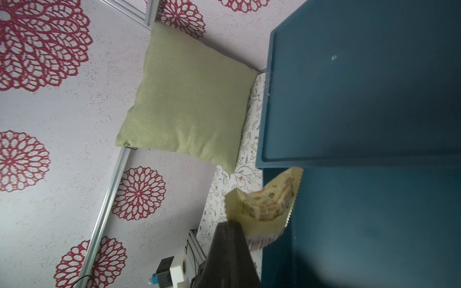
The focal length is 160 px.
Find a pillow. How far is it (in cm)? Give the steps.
Pixel: (186, 115)
Endpoints: (176, 151), (202, 43)
Span in pixels = √((202 - 176)² + (151 - 43)²) = 111 px
Real span ≈ 36.3 cm
Distance from the camera = focal length × real span / span in pixels = 160 × 36.3 / 111 = 52.3 cm
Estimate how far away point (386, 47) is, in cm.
12.4
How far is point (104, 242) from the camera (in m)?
0.619
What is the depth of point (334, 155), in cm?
13.2
